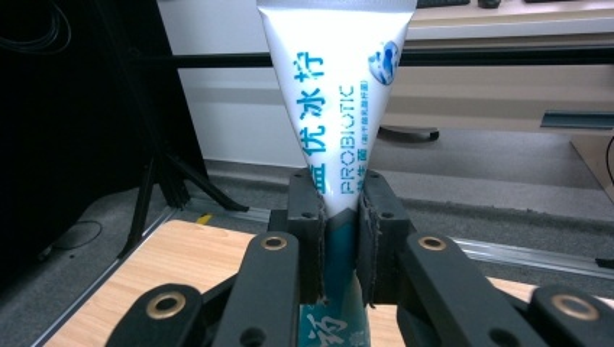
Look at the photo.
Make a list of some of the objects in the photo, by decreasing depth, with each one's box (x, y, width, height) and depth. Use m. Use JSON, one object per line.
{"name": "black curtain", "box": [0, 0, 204, 283], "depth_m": 1.217}
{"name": "black metal stand", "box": [87, 0, 162, 257], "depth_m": 1.096}
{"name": "black cable", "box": [0, 0, 72, 55], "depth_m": 1.012}
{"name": "white desk", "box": [407, 0, 207, 40], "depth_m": 0.895}
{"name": "black metal stand", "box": [107, 169, 507, 178], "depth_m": 0.068}

